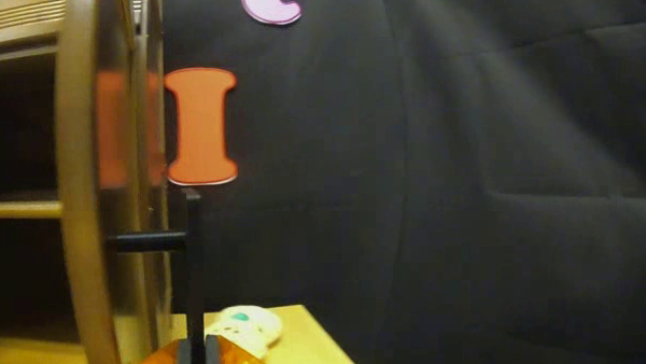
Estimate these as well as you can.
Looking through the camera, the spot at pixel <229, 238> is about 32.2 inches away.
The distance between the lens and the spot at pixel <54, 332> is 17.7 inches.
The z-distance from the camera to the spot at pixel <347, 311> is 38.1 inches.
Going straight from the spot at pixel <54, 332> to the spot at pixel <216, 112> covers 26.3 inches.
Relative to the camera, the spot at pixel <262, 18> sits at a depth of 31.6 inches.
